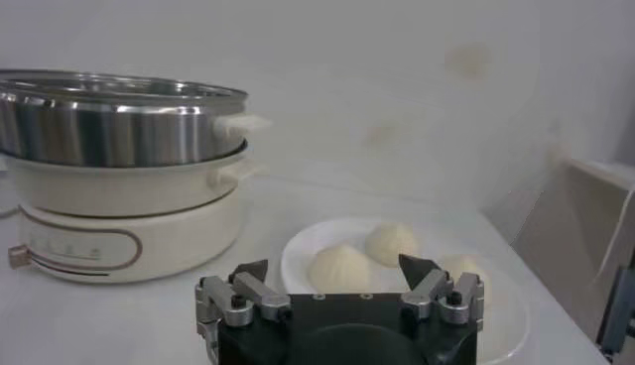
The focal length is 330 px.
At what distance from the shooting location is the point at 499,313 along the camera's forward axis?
0.393 metres

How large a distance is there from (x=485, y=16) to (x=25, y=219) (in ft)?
2.613

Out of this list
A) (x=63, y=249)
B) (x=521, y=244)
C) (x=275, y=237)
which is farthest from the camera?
(x=521, y=244)

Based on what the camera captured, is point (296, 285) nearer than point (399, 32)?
Yes

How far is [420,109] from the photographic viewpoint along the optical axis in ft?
2.319

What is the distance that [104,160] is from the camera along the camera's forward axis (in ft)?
1.067

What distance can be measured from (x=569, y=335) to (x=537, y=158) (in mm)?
430

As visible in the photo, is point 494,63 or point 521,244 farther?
point 521,244

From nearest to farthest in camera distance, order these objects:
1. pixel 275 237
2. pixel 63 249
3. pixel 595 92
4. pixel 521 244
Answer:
pixel 63 249, pixel 275 237, pixel 595 92, pixel 521 244

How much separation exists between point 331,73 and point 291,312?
63.5 centimetres

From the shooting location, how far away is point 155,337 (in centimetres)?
32.1

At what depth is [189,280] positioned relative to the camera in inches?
16.14

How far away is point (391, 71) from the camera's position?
0.692 m

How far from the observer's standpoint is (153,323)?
337 millimetres

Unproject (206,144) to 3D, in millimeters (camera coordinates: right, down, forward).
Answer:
(-132, -48, 379)

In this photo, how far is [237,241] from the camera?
512mm

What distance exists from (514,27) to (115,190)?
28.74 inches

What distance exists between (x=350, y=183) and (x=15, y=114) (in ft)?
1.959

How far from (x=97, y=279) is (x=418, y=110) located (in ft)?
2.079

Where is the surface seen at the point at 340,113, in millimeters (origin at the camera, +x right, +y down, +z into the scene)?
(44, -162, 733)

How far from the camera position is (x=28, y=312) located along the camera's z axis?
13.16 inches

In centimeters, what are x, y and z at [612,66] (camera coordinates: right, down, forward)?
(56.2, -23.0, 63.0)
